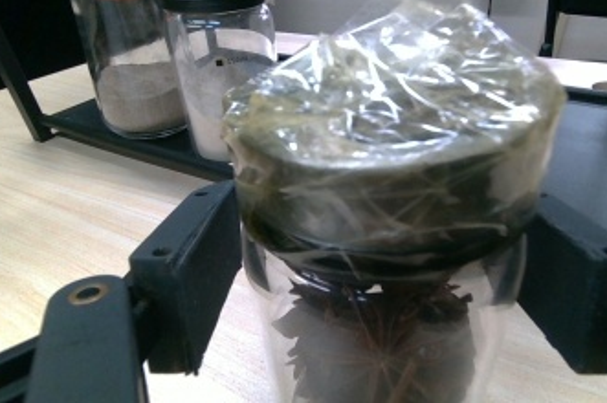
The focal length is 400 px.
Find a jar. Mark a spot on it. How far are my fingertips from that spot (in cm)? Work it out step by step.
Where the fingertips would meet: at (362, 208), depth ≈ 11.2 cm
Jar: at (219, 15), depth ≈ 19.7 cm
Ahead = object depth - fingertip depth = 19.7 - 11.2 = 8.5 cm
Right of the fingertips ≈ -6.4 cm
Down from the fingertips ≈ -9.0 cm
Total distance = sqrt(ahead^2 + right^2 + down^2) = sqrt(8.5^2 + (-6.4)^2 + (-9.0)^2) = 13.9 cm
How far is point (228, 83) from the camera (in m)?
0.217
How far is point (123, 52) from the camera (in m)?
0.238
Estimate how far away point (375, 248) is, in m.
0.060
